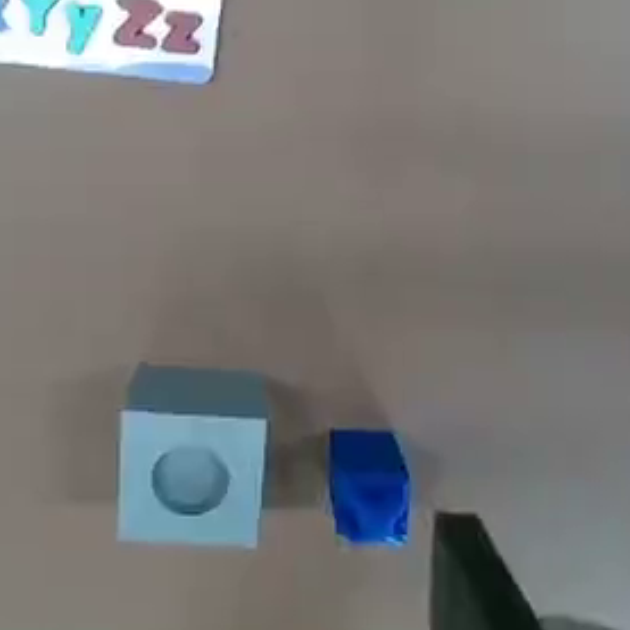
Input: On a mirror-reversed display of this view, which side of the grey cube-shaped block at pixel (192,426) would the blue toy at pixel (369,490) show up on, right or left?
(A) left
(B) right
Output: (A) left
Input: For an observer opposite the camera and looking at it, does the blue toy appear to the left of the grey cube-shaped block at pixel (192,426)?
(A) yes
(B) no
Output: (A) yes
